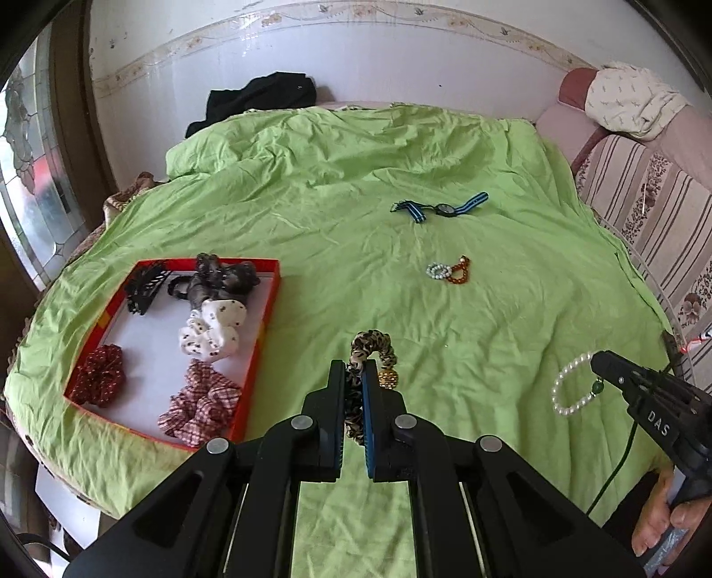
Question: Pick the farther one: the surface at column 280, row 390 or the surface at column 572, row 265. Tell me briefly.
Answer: The surface at column 572, row 265 is the more distant one.

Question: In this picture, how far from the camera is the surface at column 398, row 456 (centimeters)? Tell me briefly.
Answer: 6.5 cm.

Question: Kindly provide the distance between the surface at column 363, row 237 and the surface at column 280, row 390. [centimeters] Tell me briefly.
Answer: It's about 28.6 cm.

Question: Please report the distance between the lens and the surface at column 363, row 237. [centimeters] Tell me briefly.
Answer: I'd say 44.8 cm.

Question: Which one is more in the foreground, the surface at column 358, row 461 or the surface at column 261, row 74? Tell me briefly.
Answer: Should be the surface at column 358, row 461.

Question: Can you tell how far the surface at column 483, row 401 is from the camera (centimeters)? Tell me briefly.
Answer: Maybe 24.8 cm.

